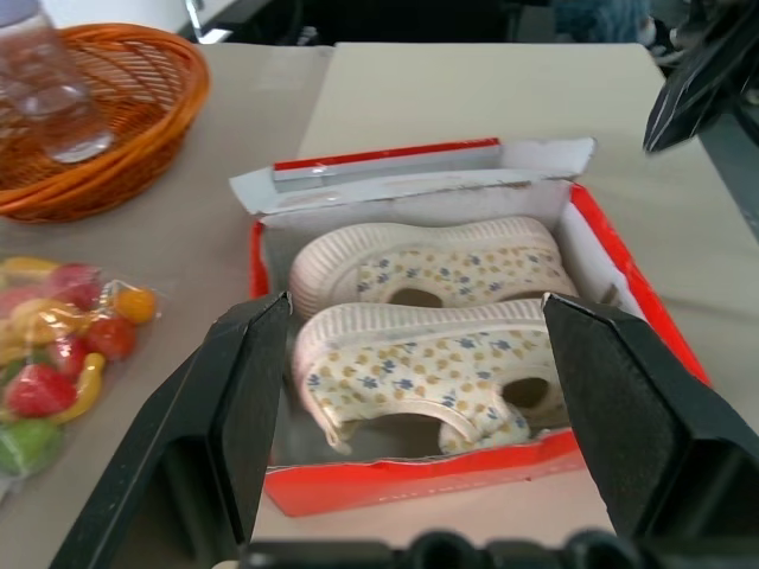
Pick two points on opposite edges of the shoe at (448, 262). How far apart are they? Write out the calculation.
Physical size ~ 15.0 cm
Edges: (291, 273), (558, 255)
Size in pixels = sqrt((558 - 291)**2 + (273 - 255)**2) = 268 px
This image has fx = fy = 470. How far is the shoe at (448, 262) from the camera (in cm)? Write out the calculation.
Depth = focal length * physical size / size in pixels = 470 * 15.0 / 268 = 26.3 cm
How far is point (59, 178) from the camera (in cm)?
31.6
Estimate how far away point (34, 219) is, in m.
0.371
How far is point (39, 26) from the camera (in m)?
0.309
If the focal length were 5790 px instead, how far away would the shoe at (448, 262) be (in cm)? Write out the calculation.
Depth = focal length * physical size / size in pixels = 5790 * 15.0 / 268 = 324.1 cm
